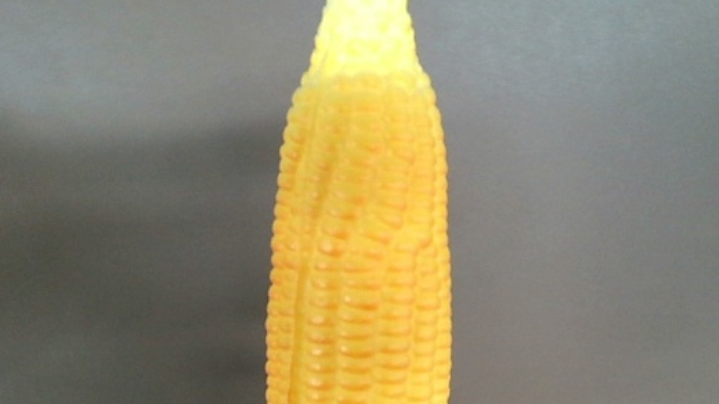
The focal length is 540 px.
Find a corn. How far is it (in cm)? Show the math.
Location: (360, 277)
Edge pixels: (271, 276), (450, 276)
Span in pixels = 450 − 271 = 179 px
Physical span ≈ 4.4 cm
Depth = focal length × physical span ÷ span in pixels = 540 × 4.4 ÷ 179 = 13.3 cm
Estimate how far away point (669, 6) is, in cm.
28.7
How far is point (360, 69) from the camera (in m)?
0.13
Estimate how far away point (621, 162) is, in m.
0.32
